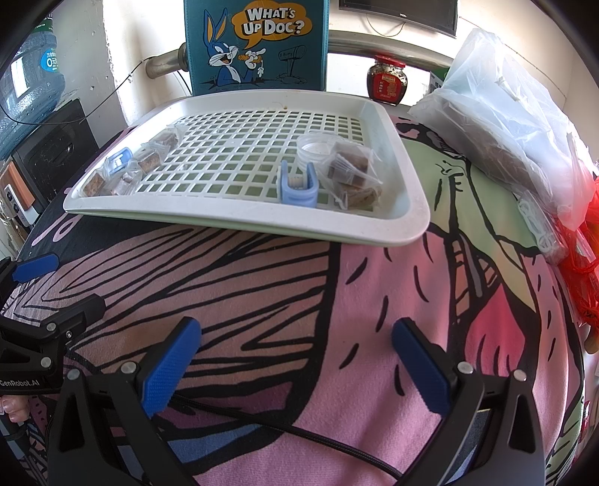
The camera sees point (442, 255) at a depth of 13.7 cm.
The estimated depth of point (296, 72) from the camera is 30.7 cm.
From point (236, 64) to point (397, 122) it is 30.0 cm.
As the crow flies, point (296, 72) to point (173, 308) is 39.9 cm.
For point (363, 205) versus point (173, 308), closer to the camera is point (173, 308).
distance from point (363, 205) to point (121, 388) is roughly 15.5 cm
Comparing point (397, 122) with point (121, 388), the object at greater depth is point (397, 122).
